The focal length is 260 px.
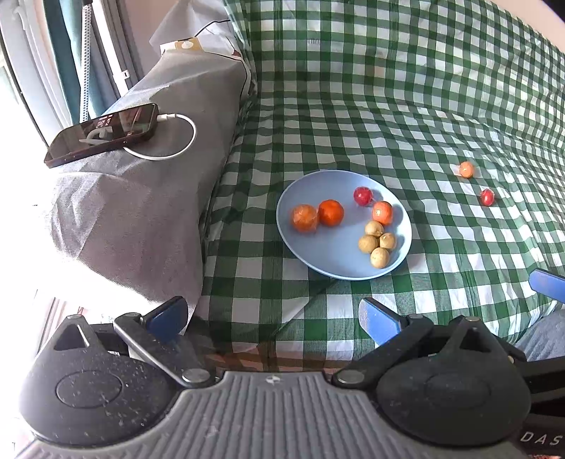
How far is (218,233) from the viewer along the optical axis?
366 millimetres

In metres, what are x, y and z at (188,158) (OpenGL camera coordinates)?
(-0.107, 0.094, -0.302)

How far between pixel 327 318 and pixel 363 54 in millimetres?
644

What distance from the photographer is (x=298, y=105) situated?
23.39 inches

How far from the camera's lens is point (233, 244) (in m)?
0.358

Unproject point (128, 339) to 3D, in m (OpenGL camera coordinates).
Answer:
(-0.050, -0.036, -0.075)

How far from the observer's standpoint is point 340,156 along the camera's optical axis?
1.576 feet

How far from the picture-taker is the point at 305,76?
596mm

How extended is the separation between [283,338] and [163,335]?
215 mm

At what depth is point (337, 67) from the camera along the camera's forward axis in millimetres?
573

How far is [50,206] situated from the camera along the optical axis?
0.192 metres

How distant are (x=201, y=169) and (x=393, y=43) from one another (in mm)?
610

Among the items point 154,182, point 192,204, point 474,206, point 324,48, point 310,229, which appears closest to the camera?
point 154,182

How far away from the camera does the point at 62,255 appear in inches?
7.00

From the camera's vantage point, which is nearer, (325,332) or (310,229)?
(325,332)

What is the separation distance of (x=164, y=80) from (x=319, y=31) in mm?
419

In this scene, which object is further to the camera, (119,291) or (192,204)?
(192,204)

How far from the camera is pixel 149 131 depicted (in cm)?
25.4

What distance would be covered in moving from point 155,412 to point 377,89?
2.532 ft

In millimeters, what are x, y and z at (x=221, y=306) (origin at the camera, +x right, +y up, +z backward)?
(-65, -87, -306)

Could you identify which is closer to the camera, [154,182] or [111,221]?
[111,221]

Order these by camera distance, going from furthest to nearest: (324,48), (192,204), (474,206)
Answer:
(324,48), (474,206), (192,204)

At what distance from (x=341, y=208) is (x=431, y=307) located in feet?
0.623
